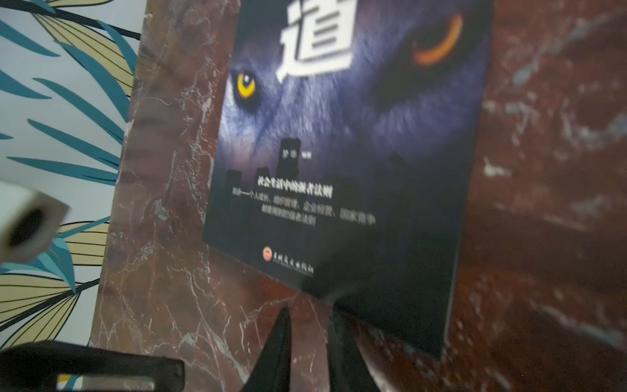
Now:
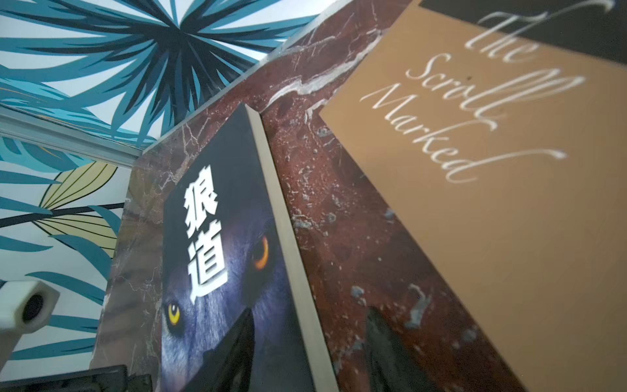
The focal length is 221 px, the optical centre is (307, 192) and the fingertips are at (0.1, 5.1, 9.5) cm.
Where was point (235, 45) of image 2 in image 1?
out of view
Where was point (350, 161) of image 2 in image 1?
out of view
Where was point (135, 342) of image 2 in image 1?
[174, 151]
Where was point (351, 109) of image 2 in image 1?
out of view
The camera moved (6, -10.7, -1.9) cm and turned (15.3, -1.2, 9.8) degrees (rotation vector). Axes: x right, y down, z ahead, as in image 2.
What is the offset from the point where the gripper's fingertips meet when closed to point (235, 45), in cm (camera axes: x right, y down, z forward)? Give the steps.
In image 1: out of view, so can't triangulate
Estimated depth ≈ 22.0 cm
Right of the camera ≈ -7.2 cm
Down from the camera ≈ -13.7 cm
Offset = (right, down, depth) - fingertips = (-7.2, -13.7, 22.0) - (0.1, 5.1, 9.5) = (-7.3, -18.8, 12.5) cm
Between the fingers? no
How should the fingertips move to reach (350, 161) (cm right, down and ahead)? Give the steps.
In image 1: out of view, so can't triangulate
Estimated depth ≈ 12.1 cm
Right of the camera = (x - centre x) * depth / focal length = (350 - 307) * 12.1 / 221 = 2.4 cm
Down from the camera = (y - centre y) * depth / focal length = (161 - 192) * 12.1 / 221 = -1.7 cm
Offset = (right, down, depth) - fingertips = (2.4, -1.7, 12.1) - (0.1, 5.1, 9.5) = (2.3, -6.8, 2.6) cm
Between the fingers? no
